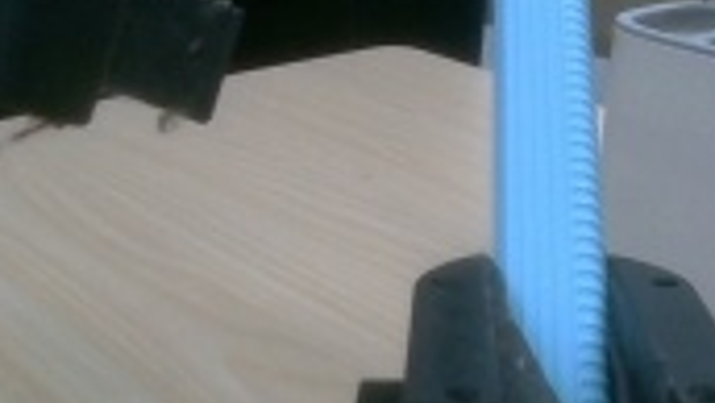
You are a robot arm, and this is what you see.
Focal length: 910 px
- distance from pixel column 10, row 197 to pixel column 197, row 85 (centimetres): 30.8
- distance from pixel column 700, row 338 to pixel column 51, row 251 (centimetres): 35.6
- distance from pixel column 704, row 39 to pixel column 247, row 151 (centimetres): 26.8
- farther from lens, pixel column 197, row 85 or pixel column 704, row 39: pixel column 704, row 39
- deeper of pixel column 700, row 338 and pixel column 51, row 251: pixel column 51, row 251
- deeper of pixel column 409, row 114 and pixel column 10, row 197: pixel column 409, row 114
